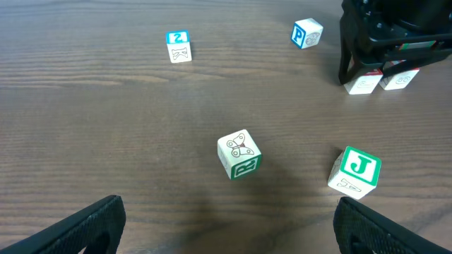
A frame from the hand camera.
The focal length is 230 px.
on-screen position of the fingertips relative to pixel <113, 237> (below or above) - Above
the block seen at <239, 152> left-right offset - Right by 1 cm
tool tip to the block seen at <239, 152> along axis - 10 cm
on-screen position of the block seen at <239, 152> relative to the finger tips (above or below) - Above
